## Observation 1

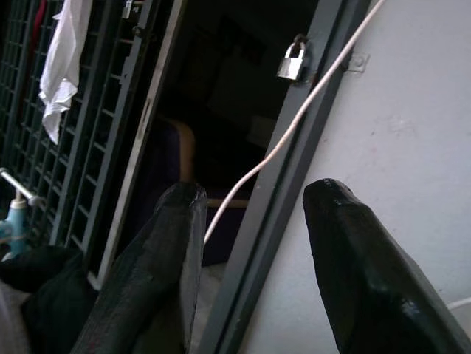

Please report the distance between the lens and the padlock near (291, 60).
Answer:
596 mm
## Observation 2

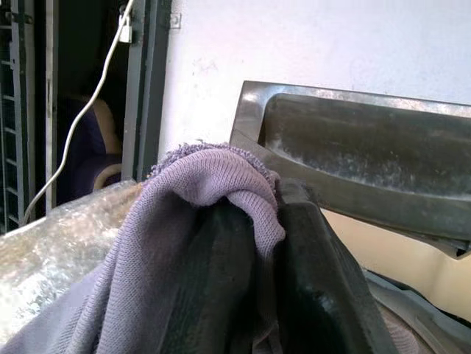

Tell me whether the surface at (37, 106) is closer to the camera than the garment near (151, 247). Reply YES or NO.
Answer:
NO
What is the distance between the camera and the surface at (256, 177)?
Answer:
72 mm
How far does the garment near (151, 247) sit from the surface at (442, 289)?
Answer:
439 mm
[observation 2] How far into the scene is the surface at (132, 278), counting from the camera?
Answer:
69 mm
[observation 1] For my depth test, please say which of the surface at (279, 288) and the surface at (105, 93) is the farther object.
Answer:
the surface at (105, 93)
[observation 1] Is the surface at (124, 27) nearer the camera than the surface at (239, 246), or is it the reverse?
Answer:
the surface at (239, 246)
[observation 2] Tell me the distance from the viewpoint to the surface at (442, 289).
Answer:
383 mm
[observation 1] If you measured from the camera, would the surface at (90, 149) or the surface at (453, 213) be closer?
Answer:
the surface at (453, 213)
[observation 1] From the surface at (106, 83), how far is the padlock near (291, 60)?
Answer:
789 mm
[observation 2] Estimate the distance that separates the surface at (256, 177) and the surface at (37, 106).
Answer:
1588 mm
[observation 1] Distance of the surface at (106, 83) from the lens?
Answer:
1111 mm
